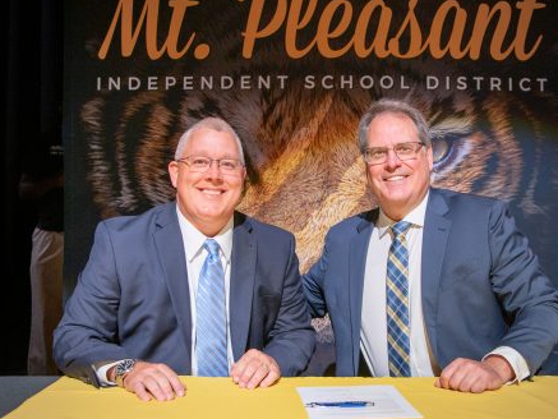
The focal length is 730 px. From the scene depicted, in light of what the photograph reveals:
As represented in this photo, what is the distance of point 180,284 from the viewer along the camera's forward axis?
245 cm

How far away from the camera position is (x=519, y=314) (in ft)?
7.85

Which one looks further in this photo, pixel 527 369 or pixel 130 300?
pixel 130 300

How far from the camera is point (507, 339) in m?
2.16

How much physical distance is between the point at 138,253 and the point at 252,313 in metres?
0.43

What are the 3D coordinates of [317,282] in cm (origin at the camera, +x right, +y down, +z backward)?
(14, 26, -260)

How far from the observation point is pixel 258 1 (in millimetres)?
2580

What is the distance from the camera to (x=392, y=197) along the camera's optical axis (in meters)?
2.47

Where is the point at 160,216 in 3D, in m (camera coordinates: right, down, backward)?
(-0.41, 0.02, -2.53)

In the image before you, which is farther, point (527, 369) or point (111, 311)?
point (111, 311)

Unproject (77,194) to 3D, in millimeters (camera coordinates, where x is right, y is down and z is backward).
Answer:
(-721, -53, -2640)

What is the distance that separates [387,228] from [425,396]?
0.87 meters

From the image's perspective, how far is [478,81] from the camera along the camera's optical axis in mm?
2563

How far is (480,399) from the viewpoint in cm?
171

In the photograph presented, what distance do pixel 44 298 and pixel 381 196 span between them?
2.68 m

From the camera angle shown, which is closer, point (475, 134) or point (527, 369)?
point (527, 369)

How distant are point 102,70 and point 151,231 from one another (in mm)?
617

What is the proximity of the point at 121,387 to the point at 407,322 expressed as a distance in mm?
1024

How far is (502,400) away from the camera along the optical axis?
5.57 ft

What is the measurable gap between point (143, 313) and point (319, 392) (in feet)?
2.84

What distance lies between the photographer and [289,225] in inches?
103
